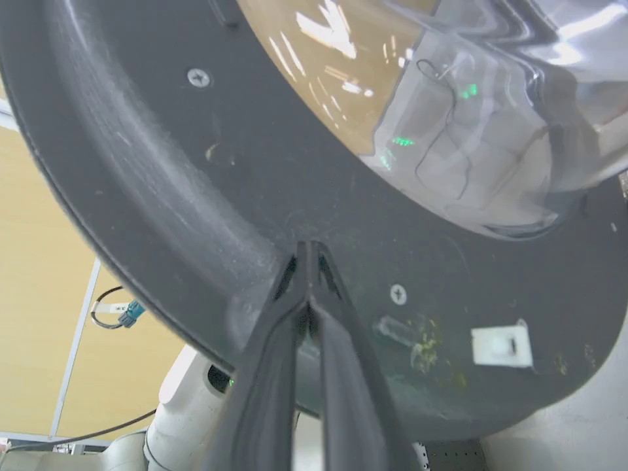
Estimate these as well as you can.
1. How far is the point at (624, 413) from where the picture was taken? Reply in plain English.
Roughly 42.2 centimetres from the viewpoint.
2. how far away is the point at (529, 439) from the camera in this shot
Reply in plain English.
It's 52.1 centimetres away.
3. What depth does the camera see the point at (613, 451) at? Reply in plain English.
It's roughly 41.8 centimetres from the lens.
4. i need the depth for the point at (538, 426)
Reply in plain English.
The point at (538, 426) sits about 51.5 centimetres away.
